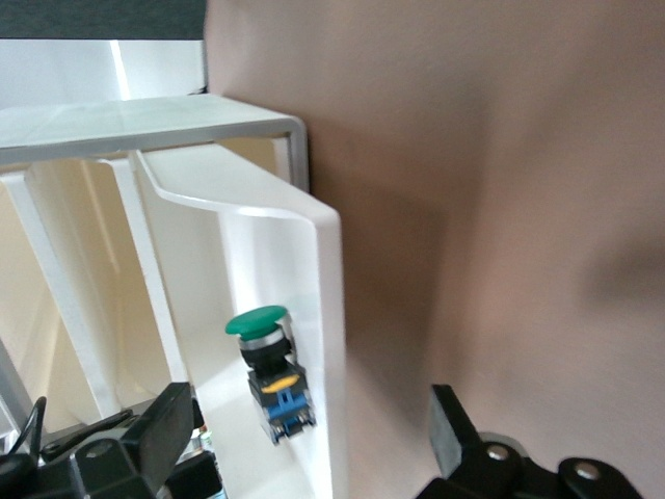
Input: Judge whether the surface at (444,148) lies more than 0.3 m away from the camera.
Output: nope
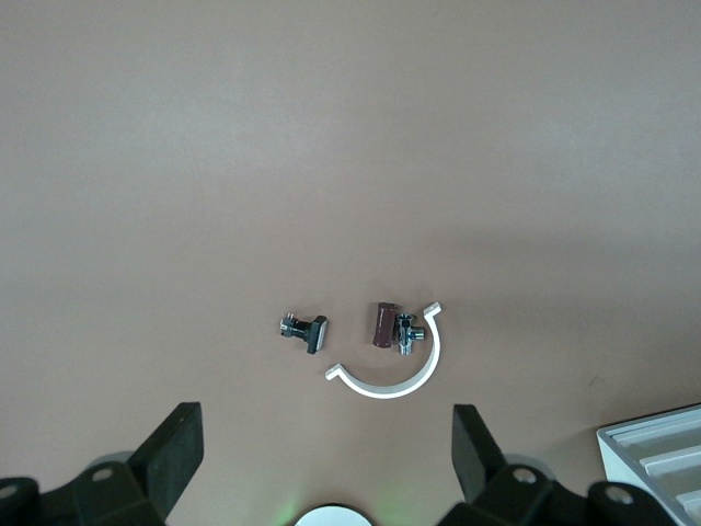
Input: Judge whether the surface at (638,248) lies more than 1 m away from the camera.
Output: nope
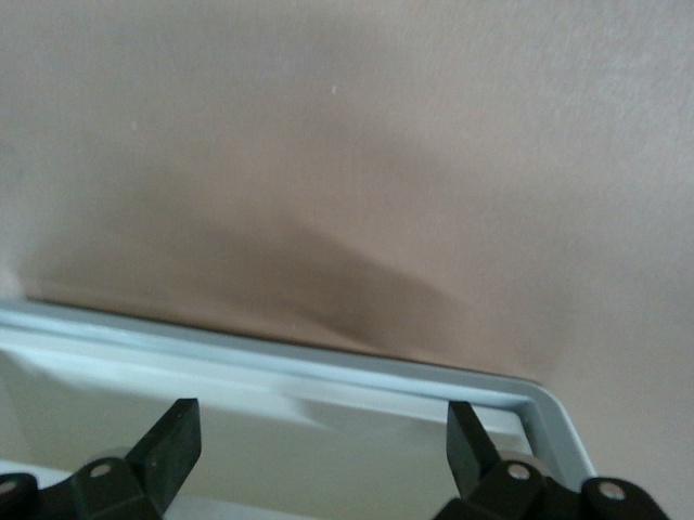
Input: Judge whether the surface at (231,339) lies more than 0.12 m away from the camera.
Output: yep
